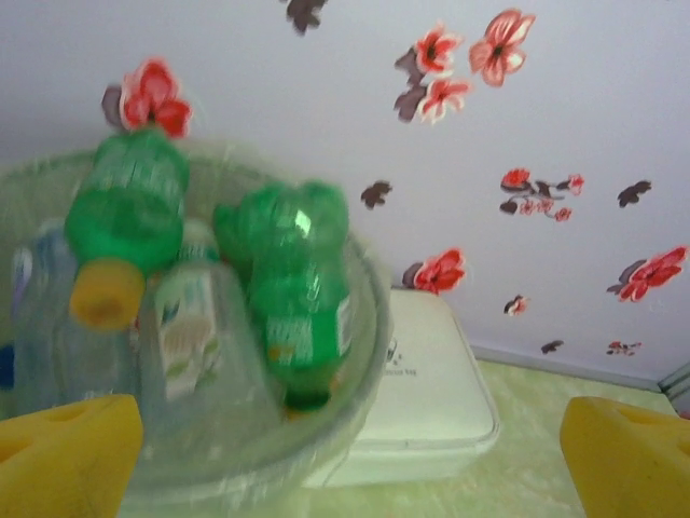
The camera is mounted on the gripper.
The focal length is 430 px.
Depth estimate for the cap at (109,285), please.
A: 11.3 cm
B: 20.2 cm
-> B
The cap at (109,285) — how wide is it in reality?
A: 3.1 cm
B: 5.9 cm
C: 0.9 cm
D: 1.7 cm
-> A
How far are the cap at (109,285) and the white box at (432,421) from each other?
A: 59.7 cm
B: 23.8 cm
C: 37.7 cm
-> C
